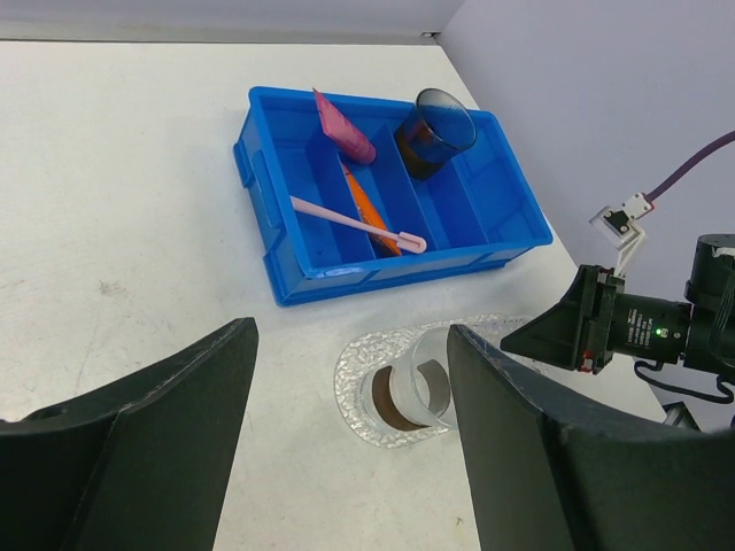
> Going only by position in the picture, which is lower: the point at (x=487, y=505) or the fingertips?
the point at (x=487, y=505)
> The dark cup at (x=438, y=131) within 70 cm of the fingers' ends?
yes
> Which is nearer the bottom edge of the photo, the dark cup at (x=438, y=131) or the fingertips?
the fingertips
